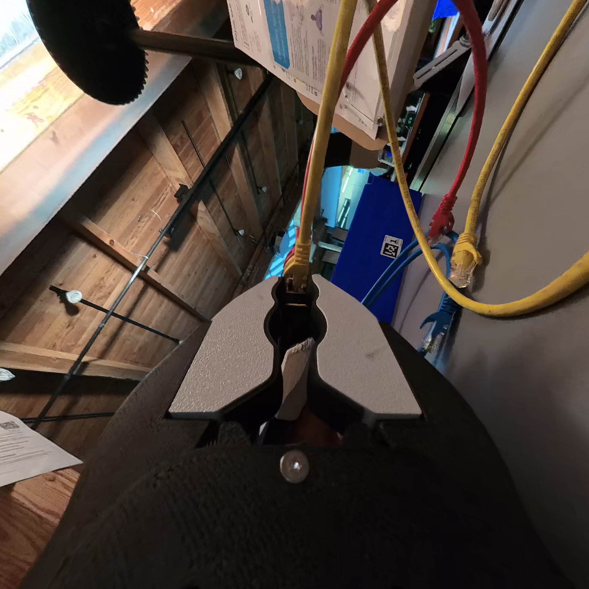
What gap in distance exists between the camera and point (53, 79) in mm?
1542

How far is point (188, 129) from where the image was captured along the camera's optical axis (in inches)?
131.31

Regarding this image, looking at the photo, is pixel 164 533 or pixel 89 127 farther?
pixel 89 127

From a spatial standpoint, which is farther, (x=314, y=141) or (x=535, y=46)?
(x=535, y=46)

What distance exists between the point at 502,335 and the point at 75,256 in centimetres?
333.2

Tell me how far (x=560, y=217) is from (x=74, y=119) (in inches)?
98.66

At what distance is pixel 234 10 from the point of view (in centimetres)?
49.6

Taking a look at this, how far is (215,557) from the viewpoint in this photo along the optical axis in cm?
3.9

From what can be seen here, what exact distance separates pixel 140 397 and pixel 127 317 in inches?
155.77

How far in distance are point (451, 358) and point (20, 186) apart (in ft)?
7.22

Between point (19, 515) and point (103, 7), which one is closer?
point (19, 515)

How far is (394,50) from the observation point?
0.933ft

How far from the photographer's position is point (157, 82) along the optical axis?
5.593ft

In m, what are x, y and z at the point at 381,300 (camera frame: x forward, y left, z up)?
(0.373, -0.131, -0.009)

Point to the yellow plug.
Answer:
[299,255]

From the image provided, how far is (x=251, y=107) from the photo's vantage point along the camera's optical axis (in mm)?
3789

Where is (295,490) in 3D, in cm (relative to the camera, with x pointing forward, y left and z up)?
(4.7, 0.0, -3.7)

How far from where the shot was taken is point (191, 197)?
3198 millimetres
